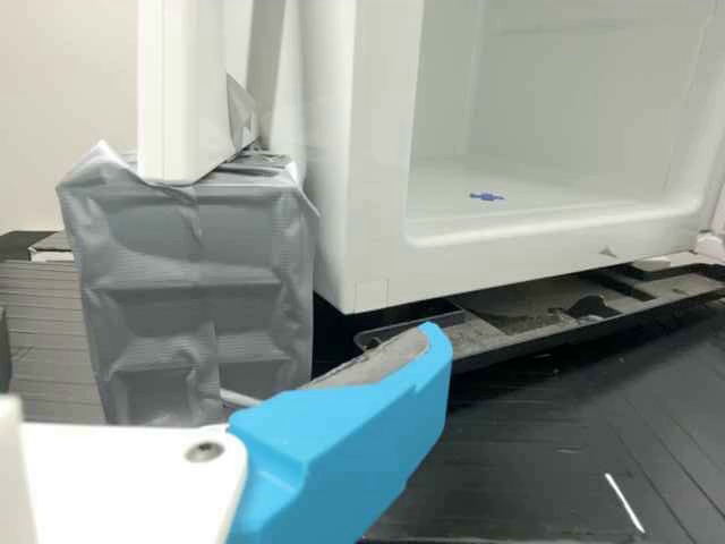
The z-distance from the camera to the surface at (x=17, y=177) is 71.3 centimetres.
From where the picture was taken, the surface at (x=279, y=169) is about 21.7 centimetres away.
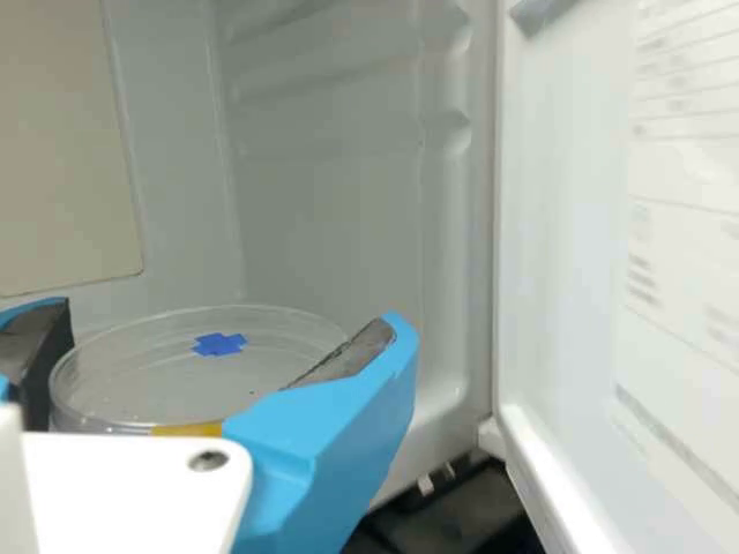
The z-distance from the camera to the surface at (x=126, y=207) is 40.8 centimetres.
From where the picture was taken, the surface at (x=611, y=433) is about 16.6 centimetres away.
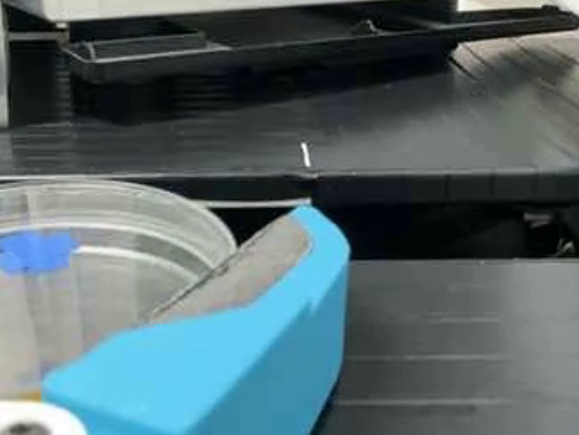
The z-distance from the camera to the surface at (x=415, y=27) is 45.3 centimetres.
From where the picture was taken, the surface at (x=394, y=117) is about 36.3 centimetres away.
